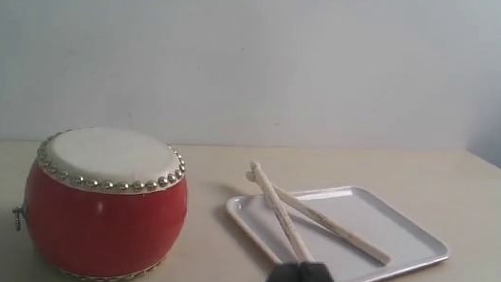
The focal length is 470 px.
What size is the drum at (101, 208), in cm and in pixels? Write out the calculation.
True size ≈ 14.2 cm
Edges: (74, 275), (133, 132)
Apparent size = √((133 - 74)² + (275 - 132)²) = 155 px
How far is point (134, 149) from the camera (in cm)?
43.4
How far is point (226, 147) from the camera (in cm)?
77.5
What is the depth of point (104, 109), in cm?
65.8
